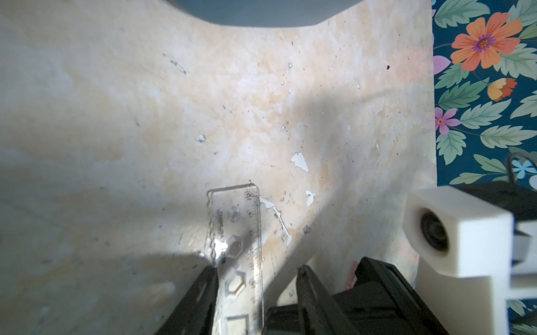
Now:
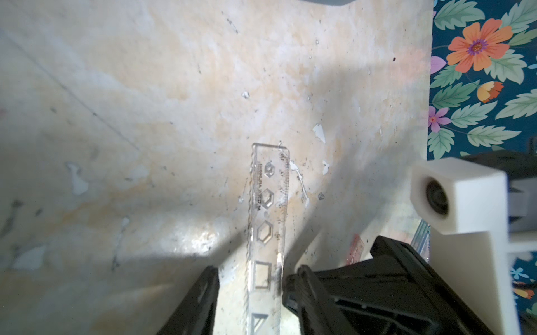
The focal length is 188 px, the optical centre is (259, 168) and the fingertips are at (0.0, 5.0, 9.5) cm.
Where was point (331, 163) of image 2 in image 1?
[317, 191]
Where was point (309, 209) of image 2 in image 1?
[292, 247]
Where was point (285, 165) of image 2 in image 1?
[254, 204]
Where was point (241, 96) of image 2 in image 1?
[194, 141]
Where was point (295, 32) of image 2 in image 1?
[261, 60]
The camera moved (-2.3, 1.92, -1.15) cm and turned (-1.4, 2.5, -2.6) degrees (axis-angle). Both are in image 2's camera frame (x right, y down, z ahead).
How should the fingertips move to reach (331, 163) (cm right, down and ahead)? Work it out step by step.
In image 1: (317, 191)
Lens distortion: small
With the camera's turn undone = (317, 191) rotated by (1.4, -2.5, 2.6) degrees = (307, 188)
Disparity in y = 188 - 163 = 25 px
Pixels from centre = 188 - 168 = 20 px
Depth = (focal length * move down - pixels from centre * move ahead) / disparity = (188 * 1.92 - 20 * (-1.15)) / 25 = (360.96 - (-23)) / 25 = 383.96 / 25 = 15.4 cm
Right of the camera = (x - centre x) * depth / focal length = (331 - 259) * 15.4 / 188 = 5.9 cm
Down from the camera = (y - centre y) * depth / focal length = (163 - 168) * 15.4 / 188 = -0.4 cm
From the fingertips = (right, down, depth) - fingertips = (5.9, -0.4, 15.4) - (0.0, 5.0, 9.5) = (5.9, -5.4, 5.9) cm
Between the fingers? no
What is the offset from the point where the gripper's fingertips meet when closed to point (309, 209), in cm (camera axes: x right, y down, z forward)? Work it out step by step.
In image 1: (292, 247)
Lens distortion: small
With the camera's turn undone = (292, 247) rotated by (1.4, -2.5, 2.6) degrees = (280, 242)
Disparity in y = 242 - 209 = 33 px
Pixels from centre = 242 - 168 = 74 px
Depth = (focal length * move down - pixels from centre * move ahead) / disparity = (188 * 1.92 - 74 * (-1.15)) / 33 = (360.96 - (-85.1)) / 33 = 446.06 / 33 = 13.5 cm
Right of the camera = (x - centre x) * depth / focal length = (309 - 259) * 13.5 / 188 = 3.6 cm
Down from the camera = (y - centre y) * depth / focal length = (209 - 168) * 13.5 / 188 = 2.9 cm
From the fingertips = (right, down, depth) - fingertips = (3.6, 2.9, 13.5) - (0.0, 5.0, 9.5) = (3.6, -2.1, 4.0) cm
Between the fingers? no
